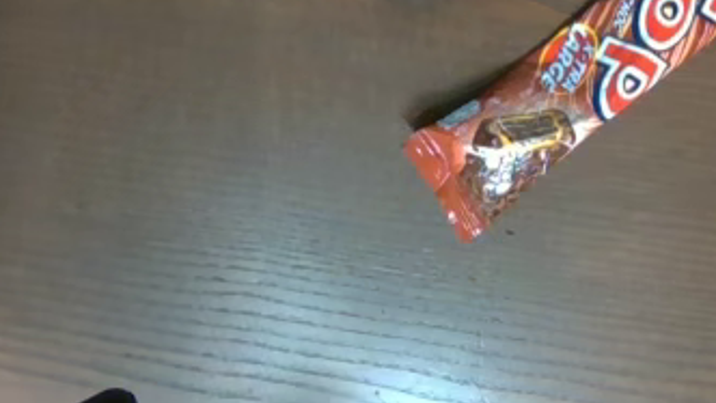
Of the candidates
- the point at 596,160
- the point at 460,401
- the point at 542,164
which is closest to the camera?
the point at 542,164

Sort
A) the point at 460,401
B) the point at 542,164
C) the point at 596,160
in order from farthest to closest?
the point at 460,401, the point at 596,160, the point at 542,164

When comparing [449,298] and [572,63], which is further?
[449,298]

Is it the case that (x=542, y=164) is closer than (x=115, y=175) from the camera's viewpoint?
Yes

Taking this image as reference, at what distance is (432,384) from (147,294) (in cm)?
13.1

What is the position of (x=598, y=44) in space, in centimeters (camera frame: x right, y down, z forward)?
(9.8, -6.4, 27.3)

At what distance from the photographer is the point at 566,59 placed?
11.01 inches

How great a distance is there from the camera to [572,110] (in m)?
0.27

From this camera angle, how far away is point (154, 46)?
304 mm

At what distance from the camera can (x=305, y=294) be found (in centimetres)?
31.7

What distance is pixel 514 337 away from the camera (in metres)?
0.31

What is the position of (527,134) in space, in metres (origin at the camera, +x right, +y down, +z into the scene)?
(0.068, -0.027, 0.274)

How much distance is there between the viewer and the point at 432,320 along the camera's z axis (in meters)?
0.32

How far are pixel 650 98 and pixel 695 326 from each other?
0.359ft

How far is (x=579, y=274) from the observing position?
307 millimetres

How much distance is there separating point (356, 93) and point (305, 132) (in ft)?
0.09

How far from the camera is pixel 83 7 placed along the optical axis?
0.994ft

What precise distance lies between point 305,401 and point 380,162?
11.4cm

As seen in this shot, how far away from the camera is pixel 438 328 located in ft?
1.04

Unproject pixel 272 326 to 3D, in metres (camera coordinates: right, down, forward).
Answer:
(-0.036, 0.055, 0.320)

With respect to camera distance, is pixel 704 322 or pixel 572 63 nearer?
pixel 572 63

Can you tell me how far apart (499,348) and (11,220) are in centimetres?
21.6

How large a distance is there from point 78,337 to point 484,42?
0.710 ft
